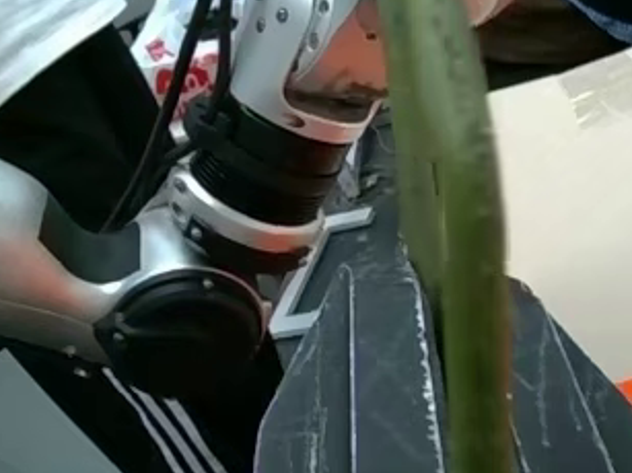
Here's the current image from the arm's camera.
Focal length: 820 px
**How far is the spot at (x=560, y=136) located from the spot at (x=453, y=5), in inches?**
21.0 inches

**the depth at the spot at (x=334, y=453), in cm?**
6.2 centimeters

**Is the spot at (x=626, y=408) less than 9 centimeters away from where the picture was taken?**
Yes

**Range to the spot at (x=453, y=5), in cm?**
6.1 centimeters

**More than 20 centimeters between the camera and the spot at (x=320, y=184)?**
Yes

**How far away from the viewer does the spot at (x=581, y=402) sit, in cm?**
6.7 centimeters

